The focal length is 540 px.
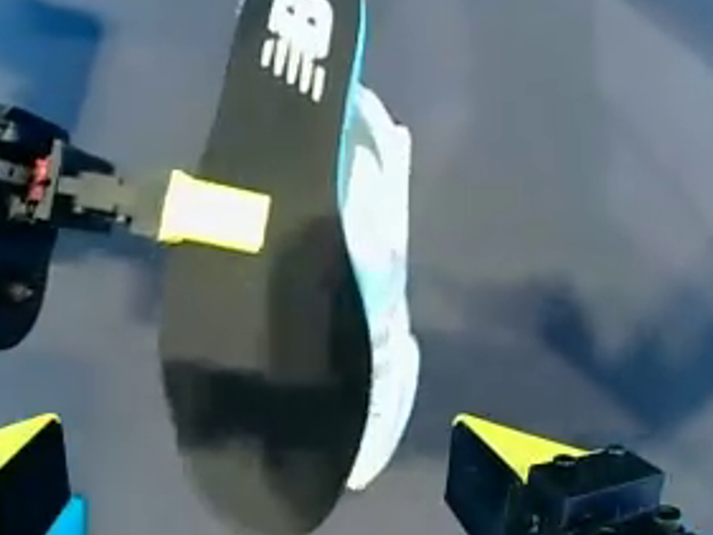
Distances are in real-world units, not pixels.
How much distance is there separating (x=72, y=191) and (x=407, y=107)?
12.12 inches

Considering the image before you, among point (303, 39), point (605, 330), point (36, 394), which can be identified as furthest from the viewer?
point (36, 394)

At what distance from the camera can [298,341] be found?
20.8 cm

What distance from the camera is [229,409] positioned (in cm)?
20.9

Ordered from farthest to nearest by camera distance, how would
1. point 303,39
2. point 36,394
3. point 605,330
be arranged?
point 36,394
point 605,330
point 303,39

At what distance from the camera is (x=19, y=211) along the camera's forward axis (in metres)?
0.193

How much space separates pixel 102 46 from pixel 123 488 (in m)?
0.436

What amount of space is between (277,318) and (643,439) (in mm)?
362

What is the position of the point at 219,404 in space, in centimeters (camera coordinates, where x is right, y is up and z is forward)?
(-5.4, -5.7, 21.0)

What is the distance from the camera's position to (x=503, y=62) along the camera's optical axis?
0.431 m

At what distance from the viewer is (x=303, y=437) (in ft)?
0.678

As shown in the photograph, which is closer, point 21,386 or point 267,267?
point 267,267

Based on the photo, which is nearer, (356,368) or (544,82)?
(356,368)

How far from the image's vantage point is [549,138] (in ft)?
1.391

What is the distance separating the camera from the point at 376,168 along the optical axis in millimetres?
365

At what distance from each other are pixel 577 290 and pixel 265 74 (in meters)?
0.311

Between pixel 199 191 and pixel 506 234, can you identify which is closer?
pixel 199 191

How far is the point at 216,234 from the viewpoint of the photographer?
201 millimetres

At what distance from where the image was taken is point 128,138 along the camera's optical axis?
456mm

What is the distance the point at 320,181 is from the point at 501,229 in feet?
0.816

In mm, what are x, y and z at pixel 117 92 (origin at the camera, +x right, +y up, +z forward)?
(-226, 168, 460)

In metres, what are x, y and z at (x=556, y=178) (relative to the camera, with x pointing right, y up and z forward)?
(0.169, 0.070, 0.421)

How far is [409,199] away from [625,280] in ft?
0.644
